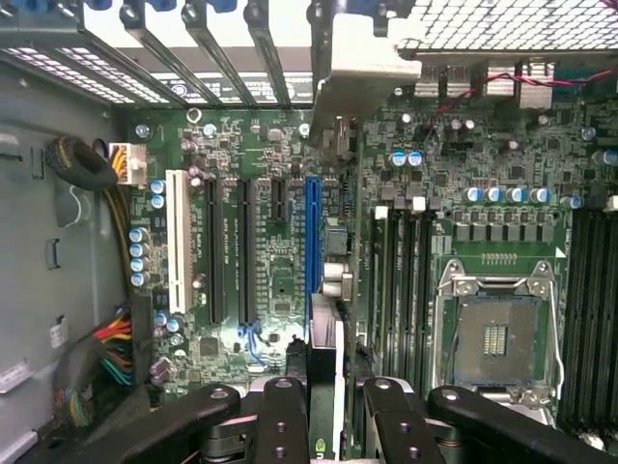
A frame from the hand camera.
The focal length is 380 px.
point (407, 265) depth: 23.3 centimeters.
the motherboard at (280, 281) observed depth: 23.9 centimeters.
measured depth of point (259, 134): 23.1 centimeters.
point (47, 243) vs point (561, 102) closest: Point (47, 243).
